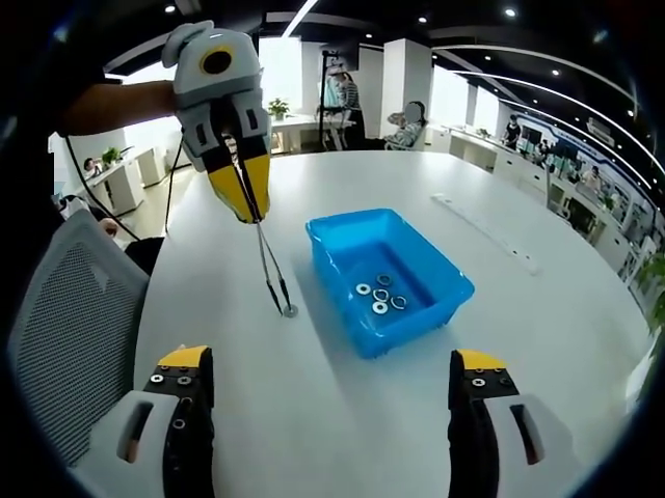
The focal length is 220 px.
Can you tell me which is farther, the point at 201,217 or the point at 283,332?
the point at 201,217

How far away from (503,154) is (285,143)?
308.7 cm

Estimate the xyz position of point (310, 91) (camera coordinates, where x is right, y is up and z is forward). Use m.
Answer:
(-0.427, 2.922, 3.161)

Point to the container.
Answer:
[416,311]

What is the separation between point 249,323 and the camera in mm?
204

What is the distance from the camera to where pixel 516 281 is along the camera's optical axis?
251 millimetres

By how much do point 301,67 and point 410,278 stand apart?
14.021 ft

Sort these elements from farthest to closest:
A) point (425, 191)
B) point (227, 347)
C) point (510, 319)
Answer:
point (425, 191) > point (510, 319) > point (227, 347)

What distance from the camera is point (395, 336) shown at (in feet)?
0.50

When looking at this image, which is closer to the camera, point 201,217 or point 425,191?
point 201,217

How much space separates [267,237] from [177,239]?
0.575 feet

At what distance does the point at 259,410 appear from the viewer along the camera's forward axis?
0.446ft

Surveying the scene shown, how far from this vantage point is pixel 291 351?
18.3 cm

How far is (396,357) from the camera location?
0.18 metres

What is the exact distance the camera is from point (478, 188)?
0.57m

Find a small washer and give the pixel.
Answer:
(290,310)

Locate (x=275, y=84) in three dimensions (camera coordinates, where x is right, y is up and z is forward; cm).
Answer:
(-100.5, 293.5, 287.6)

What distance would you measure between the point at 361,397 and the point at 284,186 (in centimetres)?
45.2

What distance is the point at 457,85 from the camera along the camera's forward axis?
3285mm
